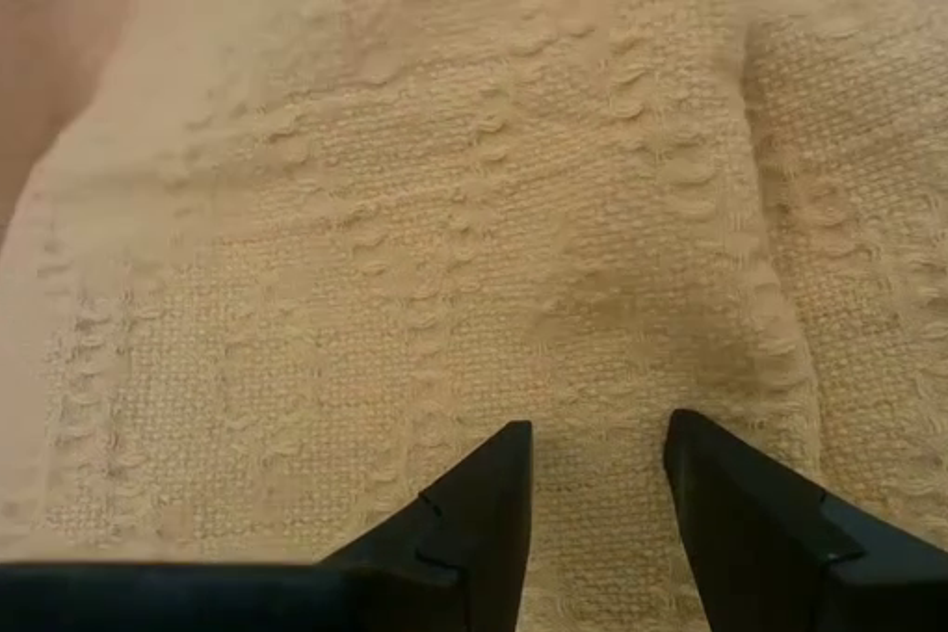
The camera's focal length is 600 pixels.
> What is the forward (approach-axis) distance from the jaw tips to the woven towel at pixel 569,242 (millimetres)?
Approx. 22 millimetres
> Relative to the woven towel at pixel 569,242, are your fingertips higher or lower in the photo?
Lower
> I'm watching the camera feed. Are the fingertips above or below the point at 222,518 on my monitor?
Above
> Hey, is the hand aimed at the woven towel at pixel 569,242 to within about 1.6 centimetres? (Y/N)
N
